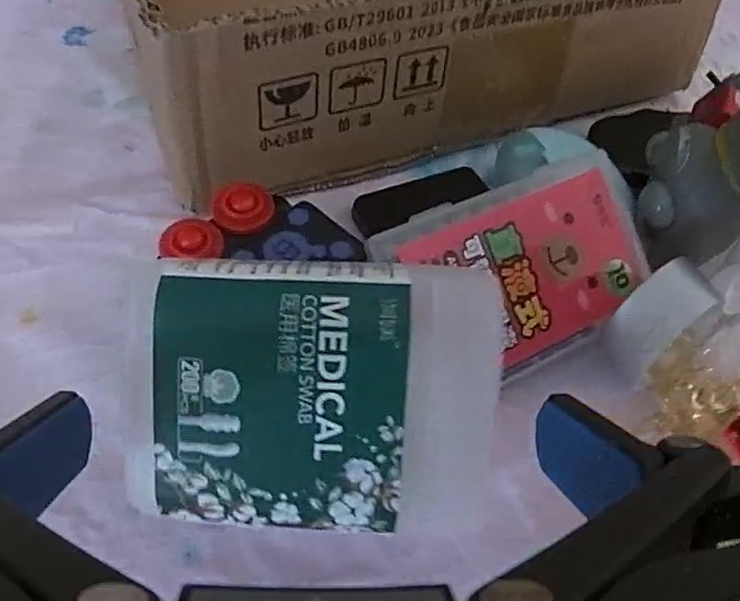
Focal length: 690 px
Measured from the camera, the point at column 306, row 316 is 14.0 cm away.
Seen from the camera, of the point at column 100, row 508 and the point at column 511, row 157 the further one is the point at column 511, row 157.
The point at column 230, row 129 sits 20.5 cm from the camera.
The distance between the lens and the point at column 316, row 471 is 14.4 cm.
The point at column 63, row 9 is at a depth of 31.0 cm.
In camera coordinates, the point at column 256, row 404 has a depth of 14.1 cm.
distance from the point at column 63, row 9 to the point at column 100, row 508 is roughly 26.8 cm
